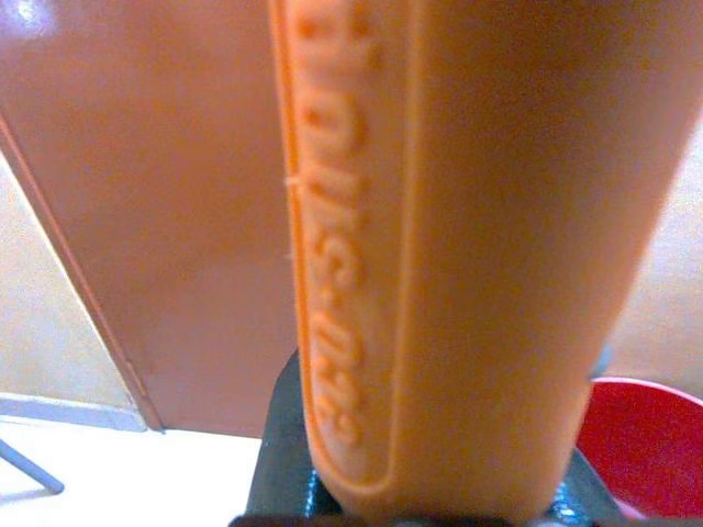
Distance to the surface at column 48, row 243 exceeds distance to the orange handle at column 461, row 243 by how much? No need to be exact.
It's 31 inches deeper.
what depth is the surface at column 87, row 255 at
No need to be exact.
Its depth is about 33 inches.
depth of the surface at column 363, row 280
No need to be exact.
Depth: 2 inches.
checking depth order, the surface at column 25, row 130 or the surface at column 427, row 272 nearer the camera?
The surface at column 427, row 272 is closer.
